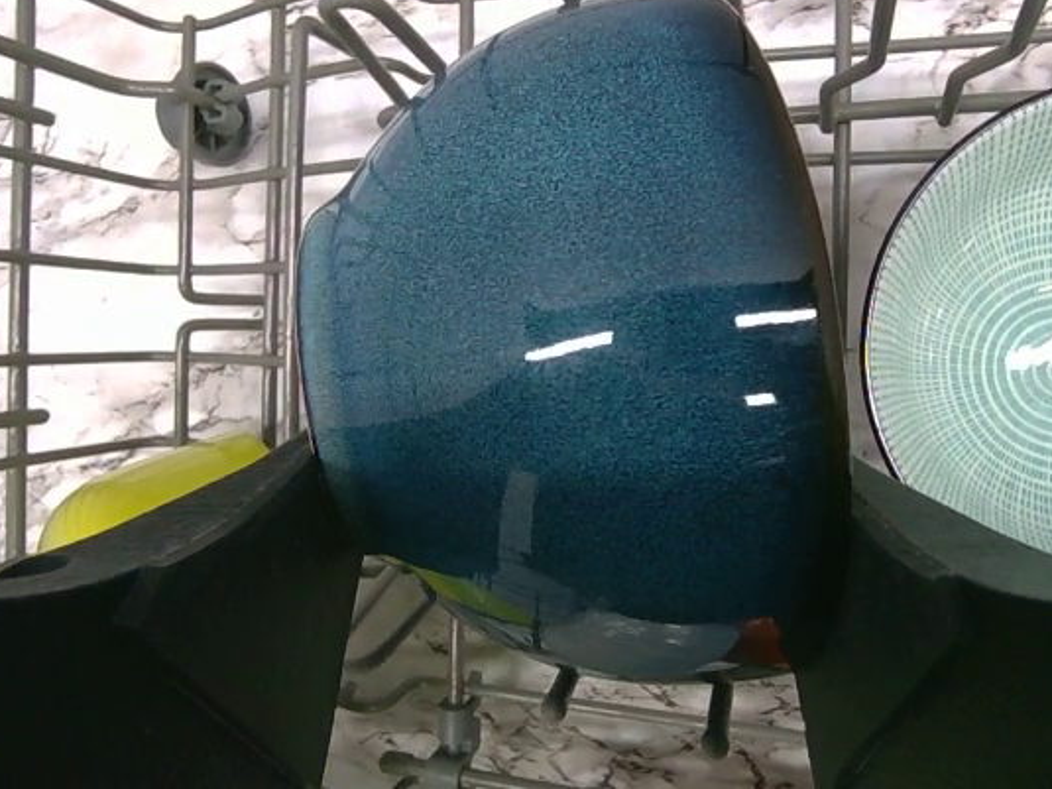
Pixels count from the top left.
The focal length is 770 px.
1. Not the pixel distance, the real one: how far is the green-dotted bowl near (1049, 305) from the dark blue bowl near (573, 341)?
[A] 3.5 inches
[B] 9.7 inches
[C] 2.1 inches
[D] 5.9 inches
[D]
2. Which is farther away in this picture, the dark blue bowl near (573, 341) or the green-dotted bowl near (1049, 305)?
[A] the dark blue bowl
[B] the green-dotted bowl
[B]
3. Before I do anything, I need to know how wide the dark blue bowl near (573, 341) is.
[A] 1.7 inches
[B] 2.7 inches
[B]
